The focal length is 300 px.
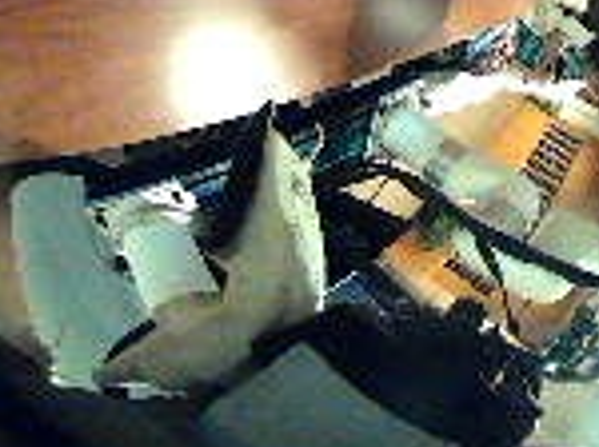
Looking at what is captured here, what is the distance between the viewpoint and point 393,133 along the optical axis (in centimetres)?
54.5

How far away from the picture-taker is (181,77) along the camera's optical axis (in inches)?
8.86

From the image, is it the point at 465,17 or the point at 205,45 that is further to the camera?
the point at 465,17

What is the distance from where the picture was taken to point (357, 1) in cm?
23.4

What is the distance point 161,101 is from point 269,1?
12.0 centimetres

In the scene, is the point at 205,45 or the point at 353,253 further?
the point at 353,253

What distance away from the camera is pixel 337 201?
66.4cm

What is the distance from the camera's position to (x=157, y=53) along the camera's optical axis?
0.652 ft

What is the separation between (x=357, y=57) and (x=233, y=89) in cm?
14.6

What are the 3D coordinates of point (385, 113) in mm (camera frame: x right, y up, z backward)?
(153, 188, -531)

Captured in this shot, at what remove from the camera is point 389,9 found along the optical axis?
0.867 ft

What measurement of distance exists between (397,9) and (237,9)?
7.70 inches

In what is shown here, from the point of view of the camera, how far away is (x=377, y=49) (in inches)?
12.18

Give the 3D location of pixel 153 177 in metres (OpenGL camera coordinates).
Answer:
(-0.177, 0.035, -0.395)

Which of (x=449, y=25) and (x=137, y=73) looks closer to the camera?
(x=137, y=73)

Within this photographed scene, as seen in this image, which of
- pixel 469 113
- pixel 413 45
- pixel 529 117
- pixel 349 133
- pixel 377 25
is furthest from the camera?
pixel 529 117

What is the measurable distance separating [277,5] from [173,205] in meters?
0.305

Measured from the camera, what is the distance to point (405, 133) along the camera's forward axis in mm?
532

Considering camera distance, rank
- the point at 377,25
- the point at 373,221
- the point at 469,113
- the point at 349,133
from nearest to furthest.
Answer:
the point at 377,25
the point at 349,133
the point at 373,221
the point at 469,113

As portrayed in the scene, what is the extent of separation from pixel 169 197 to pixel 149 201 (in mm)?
26

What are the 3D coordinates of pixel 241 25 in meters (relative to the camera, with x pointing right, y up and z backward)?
(-0.052, 0.141, -0.206)

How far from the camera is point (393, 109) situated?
20.98 inches

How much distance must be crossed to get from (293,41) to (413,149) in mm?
356
